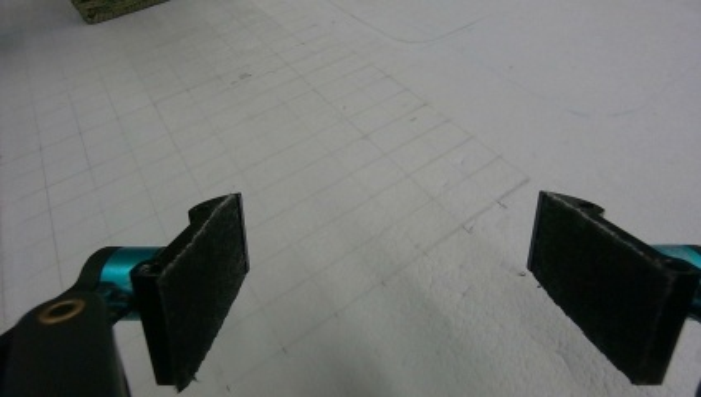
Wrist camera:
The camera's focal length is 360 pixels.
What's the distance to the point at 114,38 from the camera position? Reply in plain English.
Its depth is about 12.2 inches.
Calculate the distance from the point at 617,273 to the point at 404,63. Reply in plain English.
8.6 inches
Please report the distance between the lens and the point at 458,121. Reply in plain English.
Estimated at 8.4 inches.
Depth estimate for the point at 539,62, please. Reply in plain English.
Roughly 9.7 inches from the viewpoint.
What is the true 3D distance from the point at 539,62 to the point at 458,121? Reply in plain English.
Roughly 3.5 inches in a straight line.
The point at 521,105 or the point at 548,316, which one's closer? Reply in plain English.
The point at 548,316 sits closer.
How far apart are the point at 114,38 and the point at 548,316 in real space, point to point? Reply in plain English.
Looks like 14.8 inches.
